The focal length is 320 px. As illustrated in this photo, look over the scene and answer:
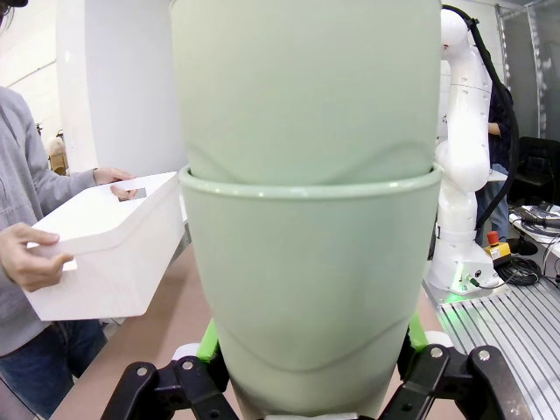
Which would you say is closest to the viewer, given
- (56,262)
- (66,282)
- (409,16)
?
(409,16)

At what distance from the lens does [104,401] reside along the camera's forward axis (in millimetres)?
364

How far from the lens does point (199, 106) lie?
0.221ft

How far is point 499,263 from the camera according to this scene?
810 millimetres

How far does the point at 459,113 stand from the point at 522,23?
3.368 meters

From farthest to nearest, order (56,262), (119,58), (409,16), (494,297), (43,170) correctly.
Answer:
(119,58), (494,297), (43,170), (56,262), (409,16)

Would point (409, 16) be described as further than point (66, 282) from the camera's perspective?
No

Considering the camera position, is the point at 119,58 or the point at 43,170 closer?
the point at 43,170

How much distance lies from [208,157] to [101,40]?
2265mm

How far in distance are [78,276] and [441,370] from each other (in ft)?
1.495

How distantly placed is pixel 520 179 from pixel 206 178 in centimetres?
298.7

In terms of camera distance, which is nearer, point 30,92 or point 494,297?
point 494,297

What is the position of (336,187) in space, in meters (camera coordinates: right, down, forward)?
(0.011, -0.006, 0.063)

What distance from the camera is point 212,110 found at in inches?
2.60

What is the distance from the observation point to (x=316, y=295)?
0.240 feet

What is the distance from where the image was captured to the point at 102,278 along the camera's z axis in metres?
0.394

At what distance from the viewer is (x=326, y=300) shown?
0.242ft

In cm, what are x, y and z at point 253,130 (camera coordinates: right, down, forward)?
(-0.6, -1.7, 6.4)

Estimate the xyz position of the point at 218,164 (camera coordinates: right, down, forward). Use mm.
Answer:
(-14, -12, 70)

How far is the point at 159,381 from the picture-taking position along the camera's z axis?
0.300 feet

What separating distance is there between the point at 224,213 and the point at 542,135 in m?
3.761

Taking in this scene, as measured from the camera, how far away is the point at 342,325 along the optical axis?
0.078m

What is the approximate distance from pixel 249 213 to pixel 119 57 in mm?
2412
